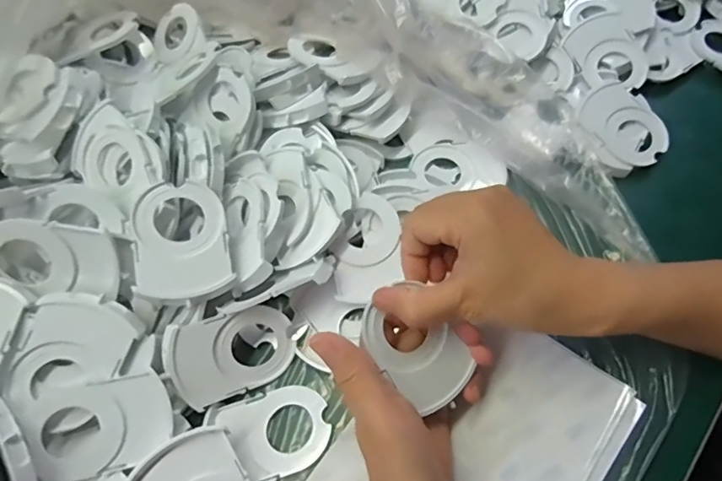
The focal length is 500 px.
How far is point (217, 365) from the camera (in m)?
0.327
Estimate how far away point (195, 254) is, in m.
0.317
